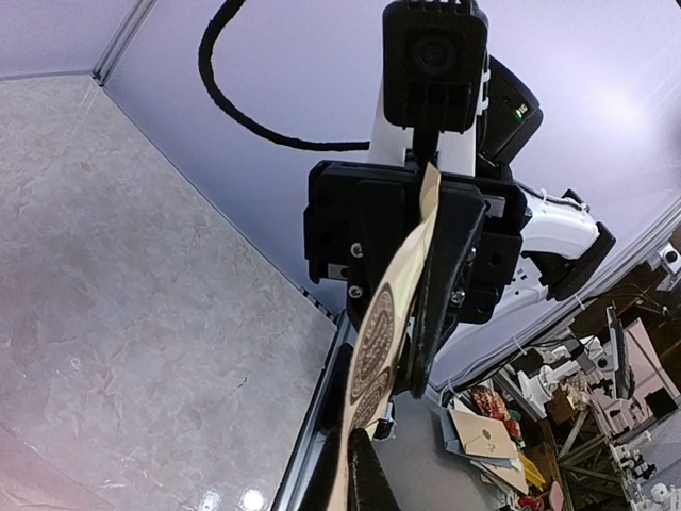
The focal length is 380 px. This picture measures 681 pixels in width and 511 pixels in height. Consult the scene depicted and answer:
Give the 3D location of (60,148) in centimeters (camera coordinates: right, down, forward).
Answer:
(-40.5, -15.5, 42.1)

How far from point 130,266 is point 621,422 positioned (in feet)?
13.197

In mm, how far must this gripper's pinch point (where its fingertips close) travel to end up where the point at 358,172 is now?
107

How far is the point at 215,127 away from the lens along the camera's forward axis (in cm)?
65.1

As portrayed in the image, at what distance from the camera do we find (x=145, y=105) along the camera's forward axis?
65.8 cm

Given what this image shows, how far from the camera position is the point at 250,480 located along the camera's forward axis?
1.129 ft

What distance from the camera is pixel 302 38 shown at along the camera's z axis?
1.853 feet

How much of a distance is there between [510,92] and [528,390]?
126.8 cm

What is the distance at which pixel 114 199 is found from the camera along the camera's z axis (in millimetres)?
456

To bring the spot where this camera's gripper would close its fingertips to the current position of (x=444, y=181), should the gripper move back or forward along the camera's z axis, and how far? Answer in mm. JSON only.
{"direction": "forward", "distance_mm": 62}

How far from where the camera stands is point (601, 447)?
8.104 ft

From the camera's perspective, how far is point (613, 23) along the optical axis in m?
0.443

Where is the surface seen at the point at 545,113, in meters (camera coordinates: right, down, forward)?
(0.341, -0.238, 0.536)

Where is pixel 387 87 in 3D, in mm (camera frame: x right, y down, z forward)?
(17, -60, 125)

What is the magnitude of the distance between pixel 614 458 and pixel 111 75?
11.734ft

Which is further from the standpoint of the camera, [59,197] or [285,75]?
[285,75]

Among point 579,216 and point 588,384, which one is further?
point 588,384

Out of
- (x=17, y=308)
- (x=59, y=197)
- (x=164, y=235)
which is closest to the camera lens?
(x=17, y=308)

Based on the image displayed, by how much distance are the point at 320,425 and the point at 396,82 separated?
46.1cm

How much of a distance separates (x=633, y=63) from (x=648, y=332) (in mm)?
4652

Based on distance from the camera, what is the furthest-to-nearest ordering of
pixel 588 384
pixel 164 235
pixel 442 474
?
pixel 588 384
pixel 442 474
pixel 164 235

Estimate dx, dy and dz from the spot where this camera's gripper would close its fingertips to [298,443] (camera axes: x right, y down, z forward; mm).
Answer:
(-55, 183, 335)

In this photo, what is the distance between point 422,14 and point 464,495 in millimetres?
737

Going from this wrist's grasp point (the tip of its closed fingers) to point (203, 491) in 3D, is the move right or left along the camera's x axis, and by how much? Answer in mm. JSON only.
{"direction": "left", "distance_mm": 135}

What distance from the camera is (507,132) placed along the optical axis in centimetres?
21.5

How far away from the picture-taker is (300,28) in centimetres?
55.9

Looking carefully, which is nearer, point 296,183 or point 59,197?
point 59,197
